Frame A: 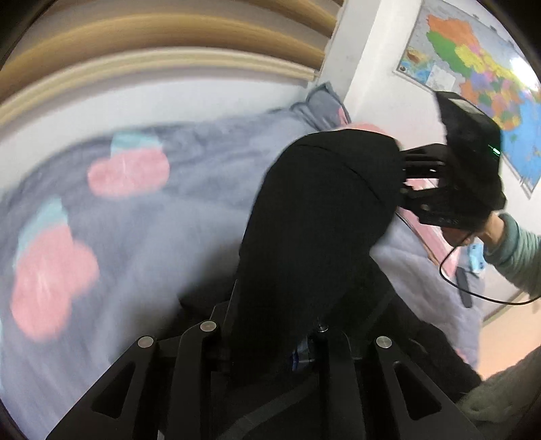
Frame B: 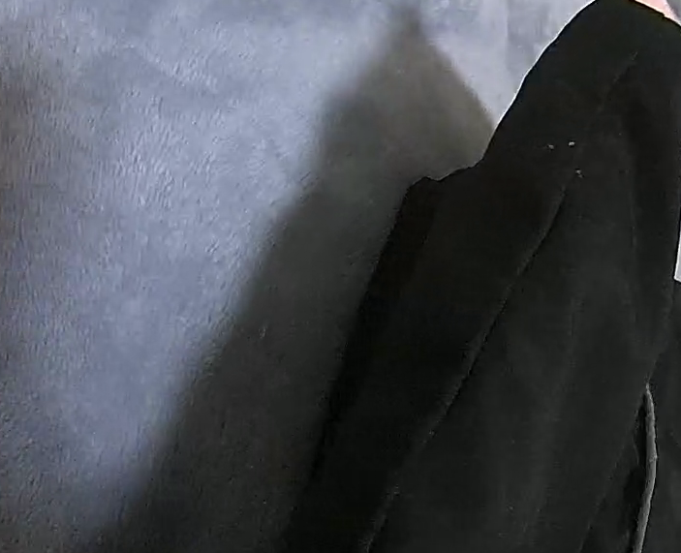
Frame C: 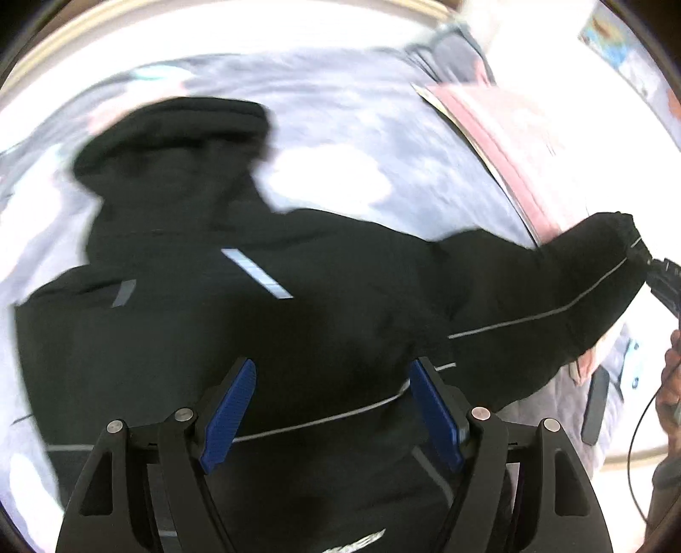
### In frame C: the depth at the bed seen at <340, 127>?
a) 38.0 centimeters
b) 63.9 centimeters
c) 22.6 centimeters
a

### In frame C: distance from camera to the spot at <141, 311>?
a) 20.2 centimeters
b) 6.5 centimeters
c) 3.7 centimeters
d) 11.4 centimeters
a

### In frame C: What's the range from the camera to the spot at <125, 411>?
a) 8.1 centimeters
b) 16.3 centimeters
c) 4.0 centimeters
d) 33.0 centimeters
b

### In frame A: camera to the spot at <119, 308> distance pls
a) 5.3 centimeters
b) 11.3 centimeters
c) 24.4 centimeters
c

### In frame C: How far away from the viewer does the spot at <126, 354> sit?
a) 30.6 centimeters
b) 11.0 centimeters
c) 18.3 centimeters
c

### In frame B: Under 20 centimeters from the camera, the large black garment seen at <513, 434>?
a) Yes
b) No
a

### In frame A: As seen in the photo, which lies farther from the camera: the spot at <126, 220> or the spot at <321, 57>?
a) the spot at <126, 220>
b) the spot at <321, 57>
b

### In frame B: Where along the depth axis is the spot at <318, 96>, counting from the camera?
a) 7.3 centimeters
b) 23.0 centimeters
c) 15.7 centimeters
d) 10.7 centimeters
c

